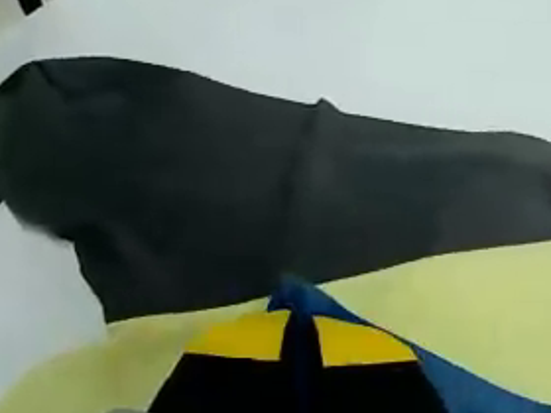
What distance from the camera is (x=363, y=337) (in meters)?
0.10

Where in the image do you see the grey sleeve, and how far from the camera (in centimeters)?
(209, 185), 17.6 centimeters

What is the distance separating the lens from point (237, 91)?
20.7cm

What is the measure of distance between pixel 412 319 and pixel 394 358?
1.86 inches

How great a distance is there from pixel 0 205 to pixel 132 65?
0.11 m

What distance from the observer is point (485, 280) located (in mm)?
139

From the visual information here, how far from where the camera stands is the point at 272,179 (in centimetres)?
17.6

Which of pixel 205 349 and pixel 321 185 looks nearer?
pixel 205 349

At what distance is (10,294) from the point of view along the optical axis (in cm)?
16.3

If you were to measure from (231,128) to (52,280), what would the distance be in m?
0.11

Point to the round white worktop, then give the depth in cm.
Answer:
(465, 8), 23.3 cm

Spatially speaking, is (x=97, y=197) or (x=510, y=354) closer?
(x=510, y=354)

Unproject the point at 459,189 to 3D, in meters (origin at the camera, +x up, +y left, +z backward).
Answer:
(0.005, -0.075, -0.160)

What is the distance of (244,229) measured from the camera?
0.17 meters

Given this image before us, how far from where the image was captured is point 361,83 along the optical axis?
20.6 centimetres

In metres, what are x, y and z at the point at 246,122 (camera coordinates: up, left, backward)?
(0.039, 0.014, -0.194)

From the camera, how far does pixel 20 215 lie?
188 mm

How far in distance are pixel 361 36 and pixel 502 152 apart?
0.372 ft

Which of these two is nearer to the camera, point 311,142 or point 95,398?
point 95,398
